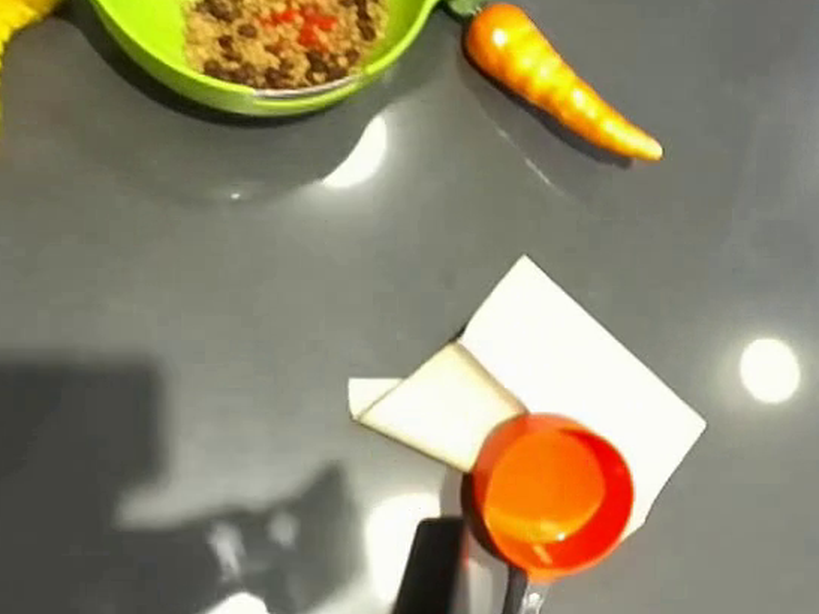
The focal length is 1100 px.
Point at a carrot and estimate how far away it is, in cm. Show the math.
Pixel: (508, 45)
Edge pixels: (476, 15), (618, 153)
Size in pixels = sqrt((618 - 476)^2 + (153 - 15)^2) = 198 px
Physical size: about 12.2 cm
Depth = focal length * physical size / size in pixels = 1100 * 12.2 / 198 = 67.8 cm
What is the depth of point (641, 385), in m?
0.721
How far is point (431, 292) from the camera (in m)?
0.681
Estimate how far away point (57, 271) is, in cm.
60.5
